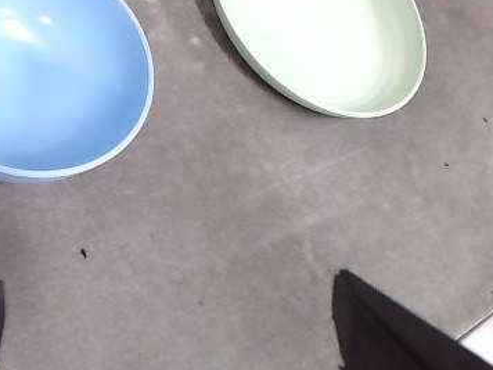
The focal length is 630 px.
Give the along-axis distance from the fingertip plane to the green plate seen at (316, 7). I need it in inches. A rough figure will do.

16 in in the pointing direction.

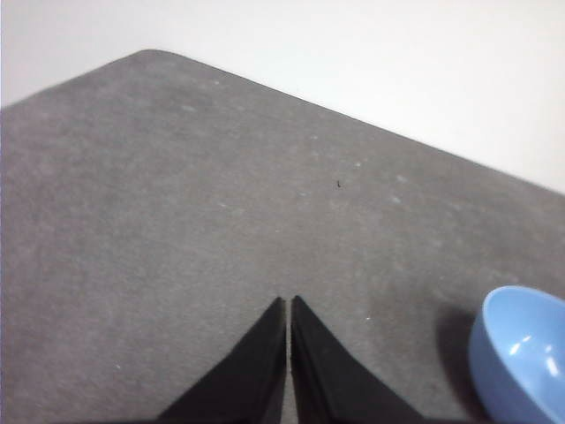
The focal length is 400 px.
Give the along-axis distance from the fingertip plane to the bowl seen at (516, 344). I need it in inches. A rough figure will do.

6 in in the pointing direction.

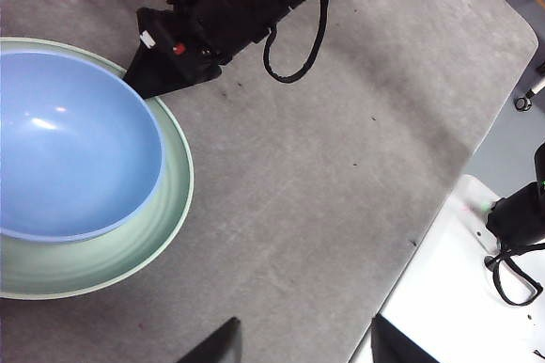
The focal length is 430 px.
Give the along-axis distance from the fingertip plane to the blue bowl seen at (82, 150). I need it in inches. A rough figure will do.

9 in in the pointing direction.

